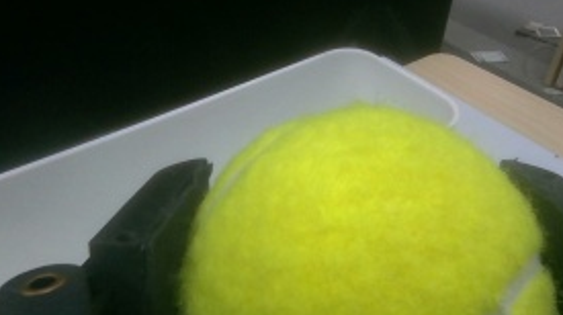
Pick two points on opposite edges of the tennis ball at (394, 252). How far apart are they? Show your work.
Actual span ≈ 5.8 cm
Endpoints: (189, 252), (539, 252)
Apparent span = 539 − 189 = 350 px
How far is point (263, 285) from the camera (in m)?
0.06
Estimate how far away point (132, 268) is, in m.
0.07
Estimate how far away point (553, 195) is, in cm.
8.2
